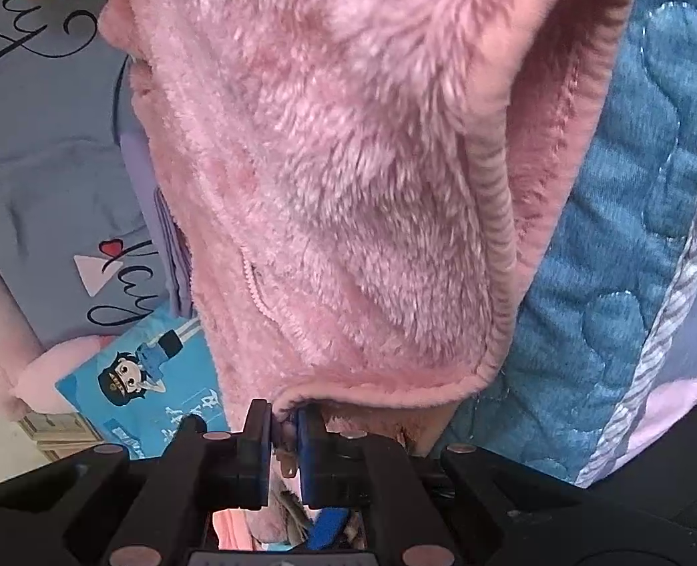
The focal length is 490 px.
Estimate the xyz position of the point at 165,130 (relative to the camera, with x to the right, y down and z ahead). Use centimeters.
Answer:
(-18.8, -16.2, 47.1)

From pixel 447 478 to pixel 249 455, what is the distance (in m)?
0.039

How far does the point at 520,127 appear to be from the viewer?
0.095 m

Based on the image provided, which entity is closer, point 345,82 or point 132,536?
point 132,536

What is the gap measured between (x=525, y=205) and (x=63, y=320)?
3.542 feet

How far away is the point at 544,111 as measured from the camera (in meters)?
0.091

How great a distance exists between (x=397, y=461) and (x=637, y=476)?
138 millimetres

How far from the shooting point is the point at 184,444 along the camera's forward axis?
88mm

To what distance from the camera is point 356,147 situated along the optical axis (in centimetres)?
9.4

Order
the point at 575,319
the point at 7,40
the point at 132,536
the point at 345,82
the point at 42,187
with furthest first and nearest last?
1. the point at 42,187
2. the point at 7,40
3. the point at 575,319
4. the point at 345,82
5. the point at 132,536

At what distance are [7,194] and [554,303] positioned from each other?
0.952m

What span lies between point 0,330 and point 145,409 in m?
0.396

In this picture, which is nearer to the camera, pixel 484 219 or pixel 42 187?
pixel 484 219

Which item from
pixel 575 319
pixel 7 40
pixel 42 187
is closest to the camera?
pixel 575 319

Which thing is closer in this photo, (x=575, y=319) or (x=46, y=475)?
(x=46, y=475)

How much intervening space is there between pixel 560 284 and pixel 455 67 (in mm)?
73

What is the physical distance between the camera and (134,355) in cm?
90.7

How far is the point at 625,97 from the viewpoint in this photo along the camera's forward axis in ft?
0.274

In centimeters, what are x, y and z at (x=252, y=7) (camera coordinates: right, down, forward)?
(-1.9, -6.0, 9.3)

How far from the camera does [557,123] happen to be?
9.1 cm

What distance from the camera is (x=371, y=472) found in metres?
0.083

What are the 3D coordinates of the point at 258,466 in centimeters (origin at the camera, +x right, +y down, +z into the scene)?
(-1.7, 3.6, 9.0)

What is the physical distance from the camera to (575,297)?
11.8 centimetres
